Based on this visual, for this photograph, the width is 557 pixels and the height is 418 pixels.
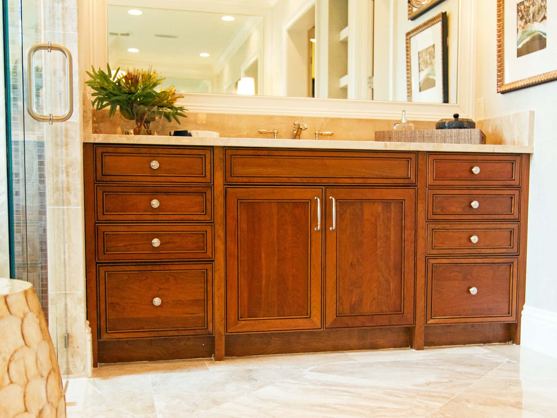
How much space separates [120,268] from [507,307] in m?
1.68

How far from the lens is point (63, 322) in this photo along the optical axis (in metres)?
2.00

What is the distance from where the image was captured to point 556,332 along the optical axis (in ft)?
7.59

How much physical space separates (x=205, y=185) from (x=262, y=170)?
0.23 m

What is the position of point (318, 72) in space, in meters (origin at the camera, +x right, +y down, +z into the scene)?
(0.20, -0.68, 2.74)

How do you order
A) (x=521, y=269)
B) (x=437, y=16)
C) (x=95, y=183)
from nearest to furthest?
(x=95, y=183) → (x=521, y=269) → (x=437, y=16)

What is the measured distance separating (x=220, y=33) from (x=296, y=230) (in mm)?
1051

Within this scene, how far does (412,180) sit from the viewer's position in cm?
235

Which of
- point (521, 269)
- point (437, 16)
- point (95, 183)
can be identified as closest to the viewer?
point (95, 183)

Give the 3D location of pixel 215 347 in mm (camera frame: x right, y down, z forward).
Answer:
(-252, 556, 2220)

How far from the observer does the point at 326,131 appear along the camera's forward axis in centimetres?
277

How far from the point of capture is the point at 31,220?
5.17 ft

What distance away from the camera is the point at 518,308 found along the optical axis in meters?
2.47

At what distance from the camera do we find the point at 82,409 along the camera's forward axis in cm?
172

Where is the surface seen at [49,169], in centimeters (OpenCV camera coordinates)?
(-78, -13, 189)

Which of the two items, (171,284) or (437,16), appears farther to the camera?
(437,16)

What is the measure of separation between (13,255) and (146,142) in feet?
2.81

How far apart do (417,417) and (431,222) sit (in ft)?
3.15

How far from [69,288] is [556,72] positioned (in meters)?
2.13

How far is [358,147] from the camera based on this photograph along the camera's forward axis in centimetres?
227

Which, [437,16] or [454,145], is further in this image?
[437,16]

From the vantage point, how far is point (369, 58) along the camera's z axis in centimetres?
282

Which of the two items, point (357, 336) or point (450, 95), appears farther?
point (450, 95)
